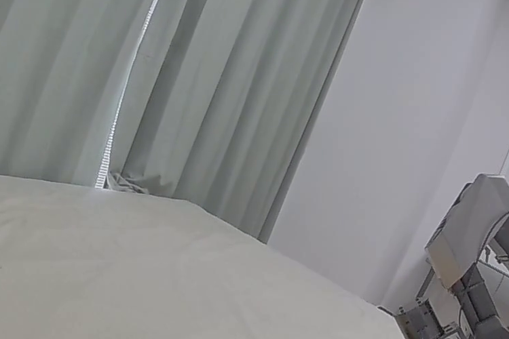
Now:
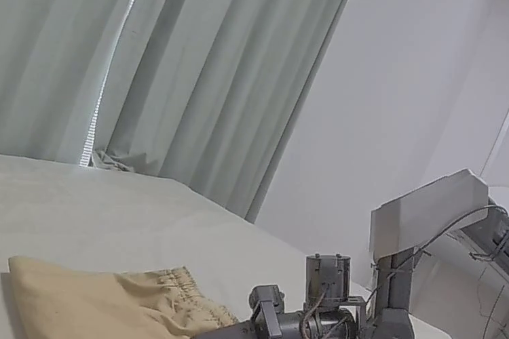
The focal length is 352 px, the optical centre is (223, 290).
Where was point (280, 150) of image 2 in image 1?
[293, 170]
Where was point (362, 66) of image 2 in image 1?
[373, 85]
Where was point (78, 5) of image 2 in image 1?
[93, 30]
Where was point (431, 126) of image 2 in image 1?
[442, 142]
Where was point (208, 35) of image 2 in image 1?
[220, 58]
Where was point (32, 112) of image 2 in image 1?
[49, 135]
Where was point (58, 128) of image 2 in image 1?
[74, 151]
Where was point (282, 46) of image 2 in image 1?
[293, 66]
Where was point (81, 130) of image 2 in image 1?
[97, 153]
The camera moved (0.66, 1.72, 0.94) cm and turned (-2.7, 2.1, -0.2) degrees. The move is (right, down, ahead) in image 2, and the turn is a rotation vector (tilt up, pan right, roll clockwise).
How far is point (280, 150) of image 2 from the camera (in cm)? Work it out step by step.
Match in image 1: (293, 170)
Lens distortion: too large to triangulate
Depth ≈ 226.0 cm
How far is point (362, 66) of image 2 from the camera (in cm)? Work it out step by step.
Match in image 1: (373, 85)
Lens distortion: too large to triangulate
Depth ≈ 191.4 cm
